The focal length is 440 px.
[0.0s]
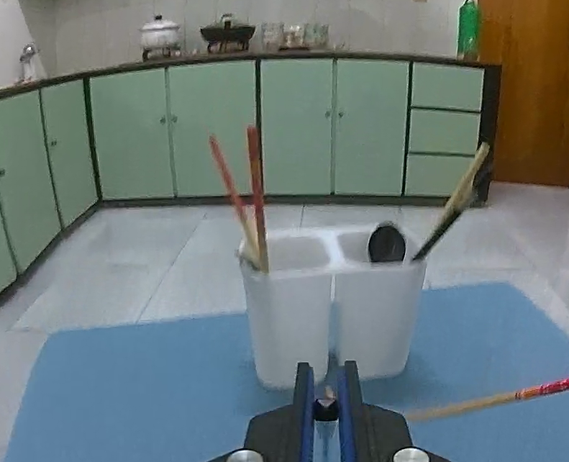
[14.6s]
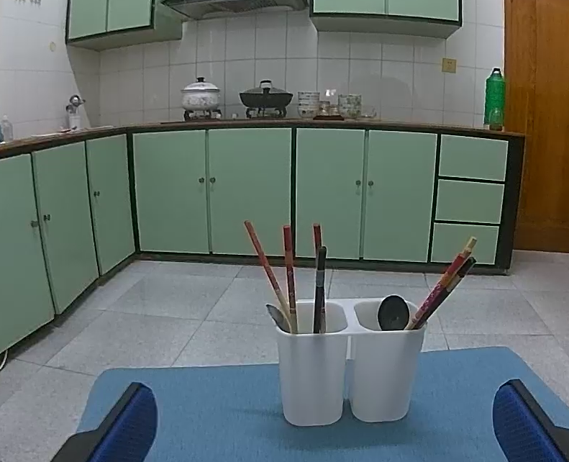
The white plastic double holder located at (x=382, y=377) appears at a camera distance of 0.42 m.
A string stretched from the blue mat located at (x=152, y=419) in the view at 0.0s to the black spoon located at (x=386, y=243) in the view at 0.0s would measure 0.25 m.
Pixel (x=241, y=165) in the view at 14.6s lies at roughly 2.27 m from the camera.
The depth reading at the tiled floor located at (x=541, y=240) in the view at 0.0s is 1.79 m.
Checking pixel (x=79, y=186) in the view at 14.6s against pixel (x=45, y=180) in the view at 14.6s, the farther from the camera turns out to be pixel (x=79, y=186) in the view at 14.6s.
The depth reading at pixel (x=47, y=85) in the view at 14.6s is 2.25 m.
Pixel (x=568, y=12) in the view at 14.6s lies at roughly 2.14 m from the camera.
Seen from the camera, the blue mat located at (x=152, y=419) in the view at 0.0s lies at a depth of 0.33 m.
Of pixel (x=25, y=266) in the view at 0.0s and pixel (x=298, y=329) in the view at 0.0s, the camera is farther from pixel (x=25, y=266) in the view at 0.0s.
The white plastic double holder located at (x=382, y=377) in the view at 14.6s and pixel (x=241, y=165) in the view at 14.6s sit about 1.94 m from each other.
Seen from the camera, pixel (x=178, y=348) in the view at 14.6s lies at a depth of 1.55 m.
